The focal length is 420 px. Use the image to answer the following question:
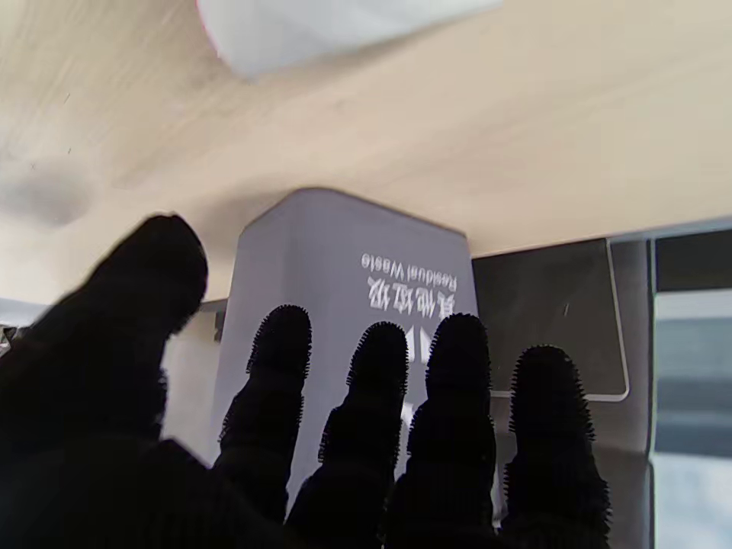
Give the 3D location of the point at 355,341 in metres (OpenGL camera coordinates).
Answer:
(-0.008, -0.047, -0.291)

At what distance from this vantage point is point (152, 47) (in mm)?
182

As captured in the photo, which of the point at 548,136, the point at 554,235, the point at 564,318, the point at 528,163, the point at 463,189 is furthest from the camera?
the point at 564,318

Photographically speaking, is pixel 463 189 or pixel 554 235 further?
pixel 554 235

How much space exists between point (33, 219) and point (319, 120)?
12.71 inches

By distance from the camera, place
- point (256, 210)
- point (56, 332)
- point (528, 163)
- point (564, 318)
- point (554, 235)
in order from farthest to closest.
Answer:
point (564, 318) → point (554, 235) → point (256, 210) → point (528, 163) → point (56, 332)

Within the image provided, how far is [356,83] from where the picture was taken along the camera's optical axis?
209 millimetres

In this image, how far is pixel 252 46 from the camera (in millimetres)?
135

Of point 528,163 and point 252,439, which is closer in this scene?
point 252,439

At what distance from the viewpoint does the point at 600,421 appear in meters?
0.426

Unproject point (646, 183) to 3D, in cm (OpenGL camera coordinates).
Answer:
(19.4, 6.3, -31.2)

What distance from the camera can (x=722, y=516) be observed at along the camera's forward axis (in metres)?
0.361

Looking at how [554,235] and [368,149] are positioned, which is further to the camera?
[554,235]

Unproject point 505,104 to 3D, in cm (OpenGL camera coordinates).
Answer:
(7.1, 8.8, -22.7)

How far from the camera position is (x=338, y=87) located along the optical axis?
21.1 cm

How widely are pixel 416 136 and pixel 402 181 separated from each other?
5.6 centimetres

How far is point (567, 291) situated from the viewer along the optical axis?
19.05 inches

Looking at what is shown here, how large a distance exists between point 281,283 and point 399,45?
0.183m

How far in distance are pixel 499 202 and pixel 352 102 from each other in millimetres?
167

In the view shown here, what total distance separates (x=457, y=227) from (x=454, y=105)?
17.3cm

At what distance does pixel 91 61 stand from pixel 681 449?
51.9 centimetres

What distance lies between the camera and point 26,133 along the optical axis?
0.240 m

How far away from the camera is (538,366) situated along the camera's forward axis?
0.122 m
